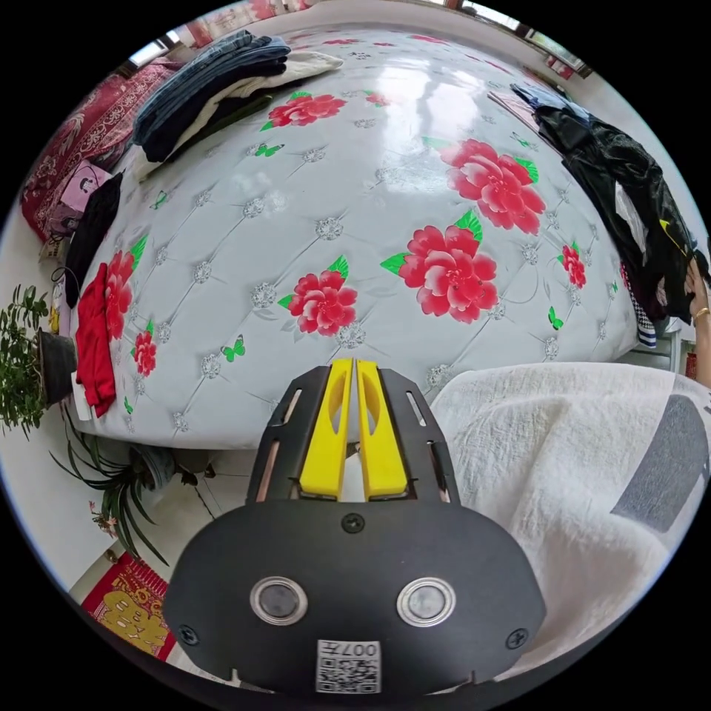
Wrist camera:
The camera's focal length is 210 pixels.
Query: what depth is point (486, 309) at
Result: 9.3 inches
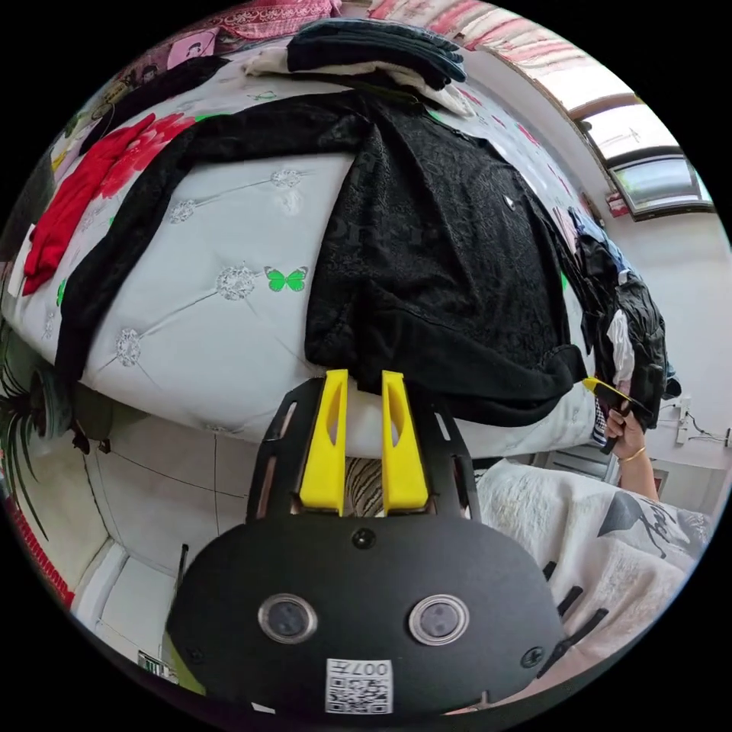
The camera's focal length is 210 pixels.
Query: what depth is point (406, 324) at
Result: 7.7 inches
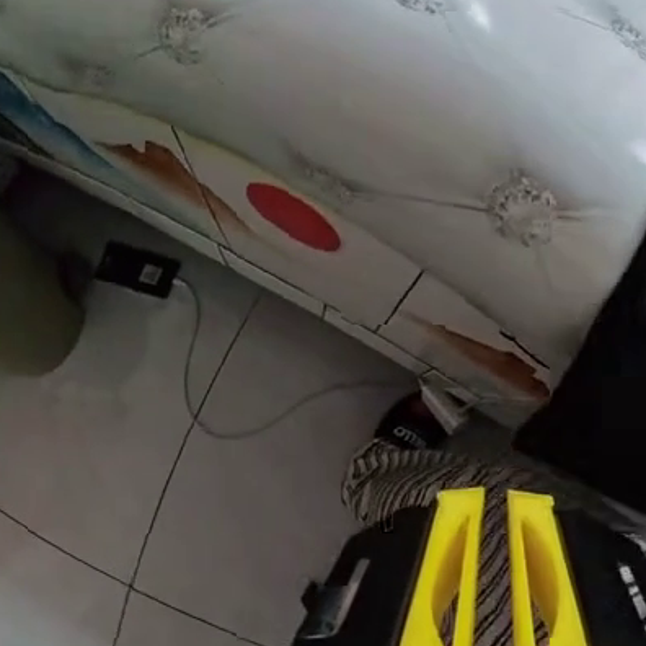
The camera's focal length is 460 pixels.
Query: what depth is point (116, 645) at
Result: 32.2 inches
